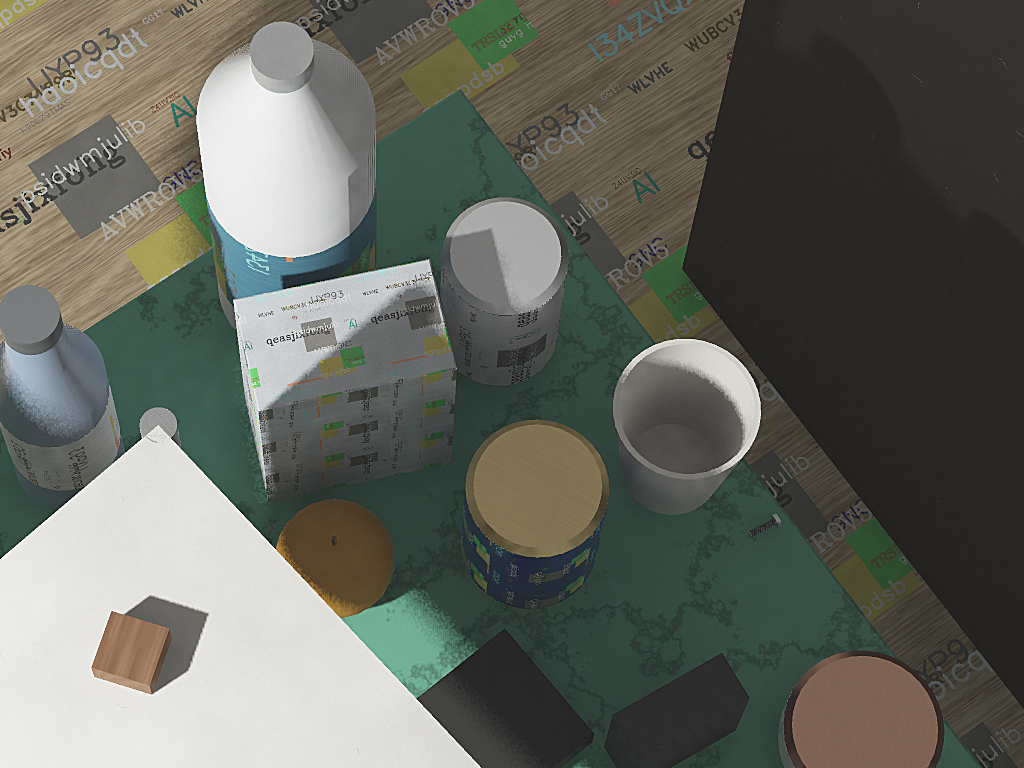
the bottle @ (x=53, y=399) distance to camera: 5.5 feet
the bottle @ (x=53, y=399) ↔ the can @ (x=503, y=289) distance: 0.8 feet
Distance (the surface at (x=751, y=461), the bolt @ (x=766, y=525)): 2.4 feet
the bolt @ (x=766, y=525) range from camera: 6.1 feet
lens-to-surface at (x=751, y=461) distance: 8.4 feet
